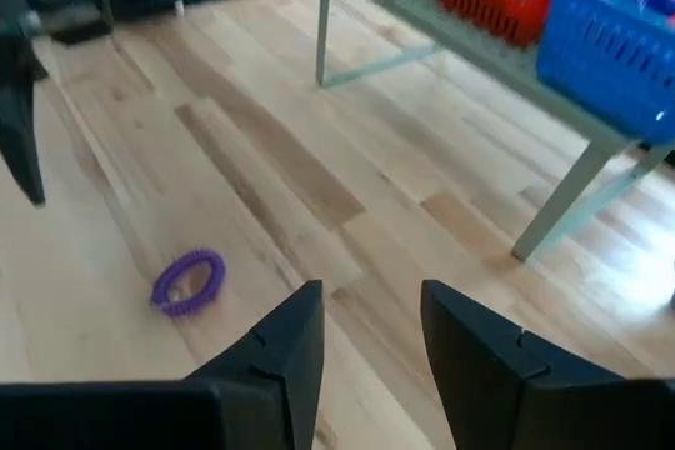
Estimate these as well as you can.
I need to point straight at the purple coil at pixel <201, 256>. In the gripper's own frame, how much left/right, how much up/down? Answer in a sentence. The gripper should go 12 centimetres to the left and 8 centimetres down.
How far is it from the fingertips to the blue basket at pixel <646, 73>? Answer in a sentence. The fingertips are 20 centimetres from the blue basket at pixel <646, 73>.
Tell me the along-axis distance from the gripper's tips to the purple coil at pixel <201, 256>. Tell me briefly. About 19 centimetres, forward only.
